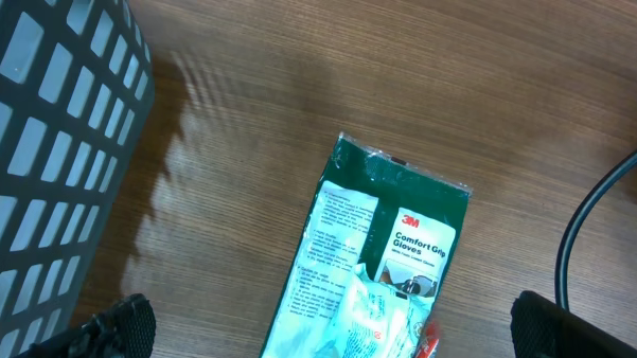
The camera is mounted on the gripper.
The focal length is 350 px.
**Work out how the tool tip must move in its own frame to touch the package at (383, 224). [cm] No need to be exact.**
right by 4 / down by 9 / forward by 19

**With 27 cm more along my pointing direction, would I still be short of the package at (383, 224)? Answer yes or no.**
no

